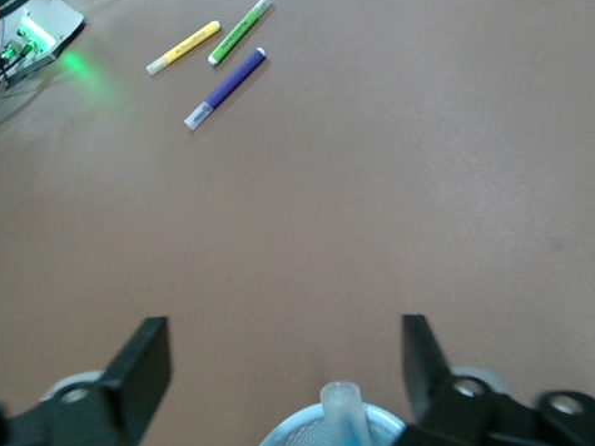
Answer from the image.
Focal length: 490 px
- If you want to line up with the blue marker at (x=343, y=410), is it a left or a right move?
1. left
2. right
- 2.
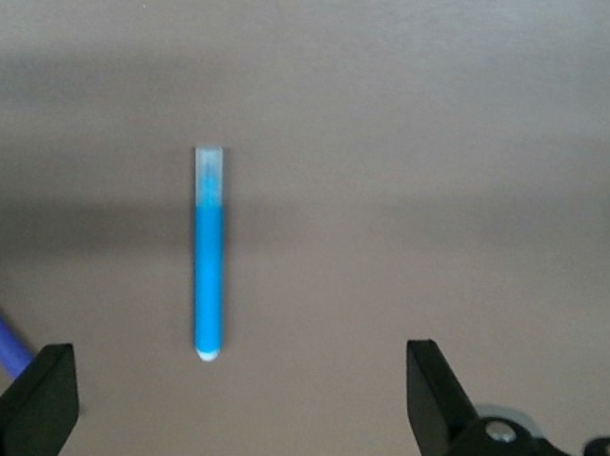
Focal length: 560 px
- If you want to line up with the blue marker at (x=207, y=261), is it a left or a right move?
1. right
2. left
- 2.
